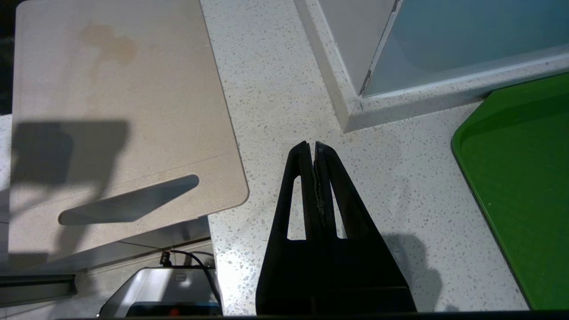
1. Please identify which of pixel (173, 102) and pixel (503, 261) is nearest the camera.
Pixel (503, 261).
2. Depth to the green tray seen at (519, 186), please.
30.7 cm.
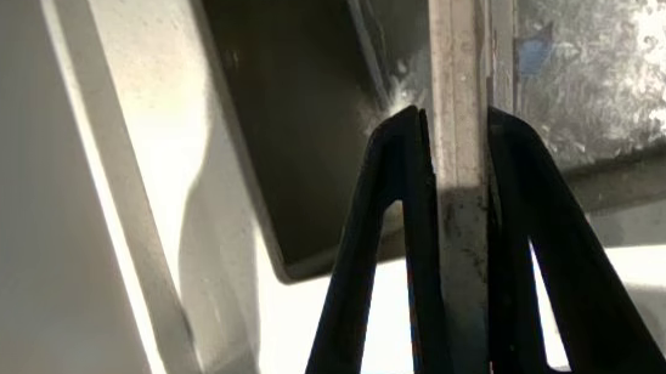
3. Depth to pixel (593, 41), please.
72.0 cm.
